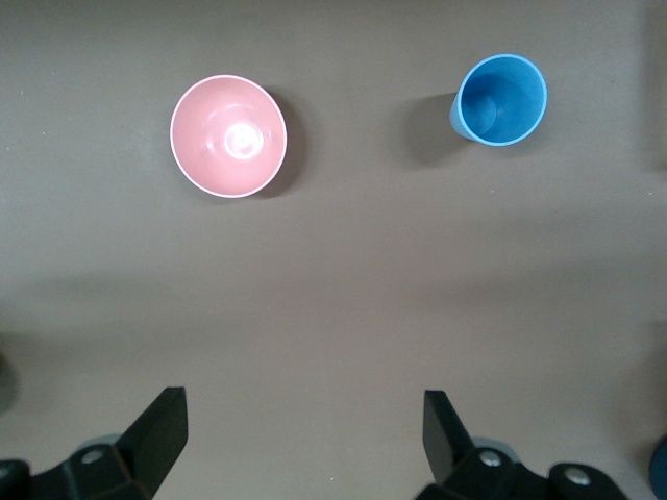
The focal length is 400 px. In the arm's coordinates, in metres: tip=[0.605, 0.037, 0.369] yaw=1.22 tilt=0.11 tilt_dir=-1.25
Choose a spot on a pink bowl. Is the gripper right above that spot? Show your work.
Pink bowl: pixel (228, 135)
Spot straight below the gripper: (348, 245)
Error right in the image ≈ -0.147 m
Error up in the image ≈ 0.140 m
Image right, in the arm's axes = (cos(yaw), sin(yaw)) = (cos(1.22), sin(1.22)) = (0.344, 0.939)
Image up, in the arm's axes = (-sin(yaw), cos(yaw)) = (-0.939, 0.344)
Move = error right * image right + error up * image up = -0.147 * (0.344, 0.939) + 0.140 * (-0.939, 0.344) = (-0.182, -0.090) m
New position = tip + move = (0.605, 0.037) + (-0.182, -0.090) = (0.423, -0.053) m
Length of the move = sqrt((-0.182)^2 + (-0.090)^2) = 0.203 m
Lined up (within 0.02 m)? 0.203 >= 0.02, so no
